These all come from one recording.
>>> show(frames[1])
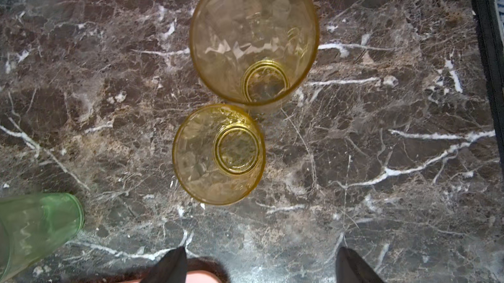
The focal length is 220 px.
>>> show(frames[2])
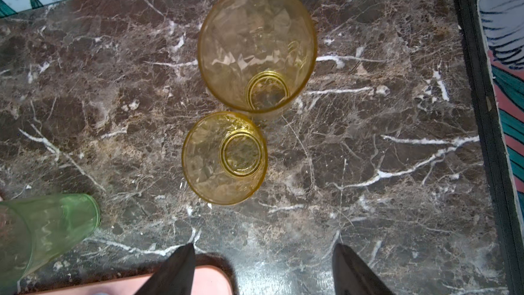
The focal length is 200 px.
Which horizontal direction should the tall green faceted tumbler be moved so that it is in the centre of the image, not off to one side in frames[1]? right
